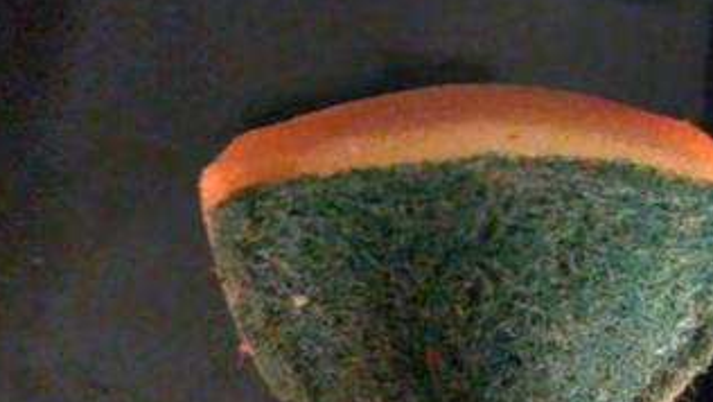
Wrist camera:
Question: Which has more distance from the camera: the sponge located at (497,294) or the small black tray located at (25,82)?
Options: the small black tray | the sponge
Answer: the small black tray

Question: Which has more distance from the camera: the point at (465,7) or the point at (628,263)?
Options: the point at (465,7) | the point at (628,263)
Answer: the point at (465,7)

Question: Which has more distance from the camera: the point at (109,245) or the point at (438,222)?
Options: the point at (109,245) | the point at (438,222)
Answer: the point at (109,245)

